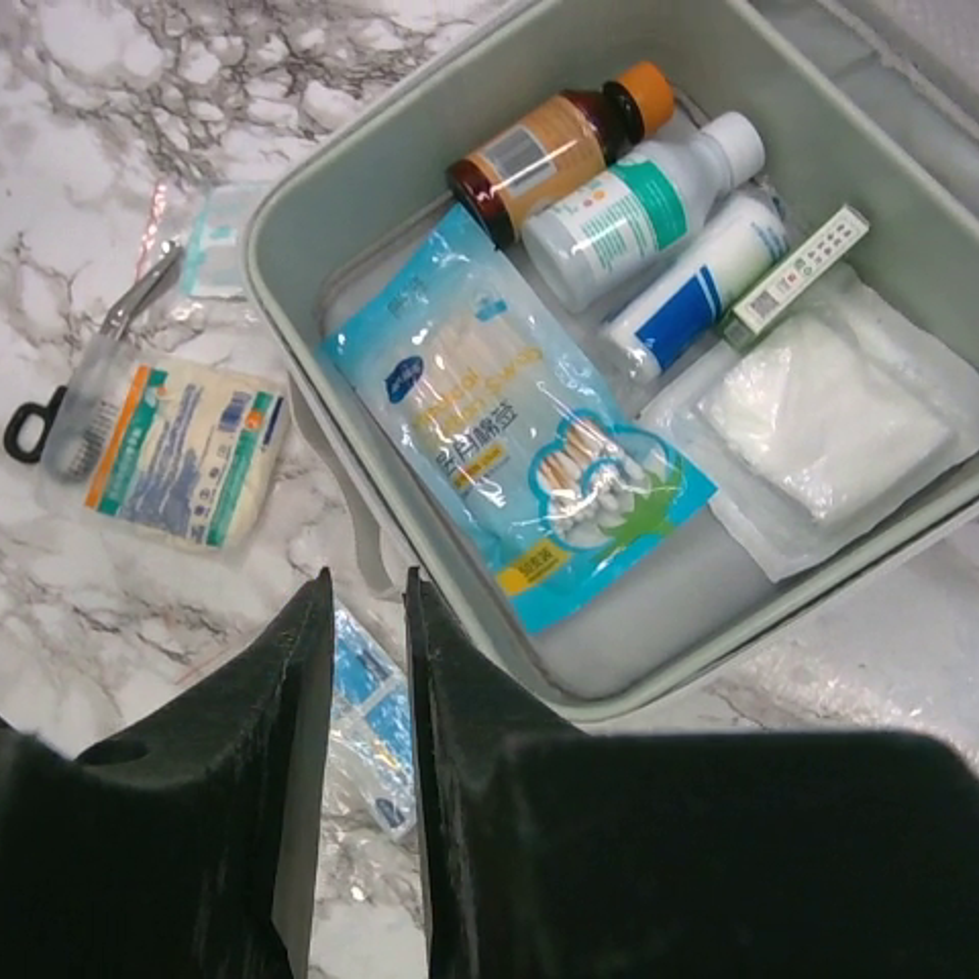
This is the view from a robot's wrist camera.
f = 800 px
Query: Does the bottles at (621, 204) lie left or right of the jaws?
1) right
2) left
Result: 1)
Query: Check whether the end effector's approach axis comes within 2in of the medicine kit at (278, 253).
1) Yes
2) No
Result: 2)
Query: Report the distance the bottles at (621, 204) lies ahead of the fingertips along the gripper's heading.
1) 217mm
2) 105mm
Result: 1)
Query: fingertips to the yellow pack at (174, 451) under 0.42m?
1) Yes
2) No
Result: 1)
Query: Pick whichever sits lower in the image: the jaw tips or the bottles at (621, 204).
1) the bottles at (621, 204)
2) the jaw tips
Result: 2)
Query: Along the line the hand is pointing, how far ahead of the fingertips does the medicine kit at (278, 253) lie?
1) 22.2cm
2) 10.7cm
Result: 1)
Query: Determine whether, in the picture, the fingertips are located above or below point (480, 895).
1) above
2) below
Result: 1)
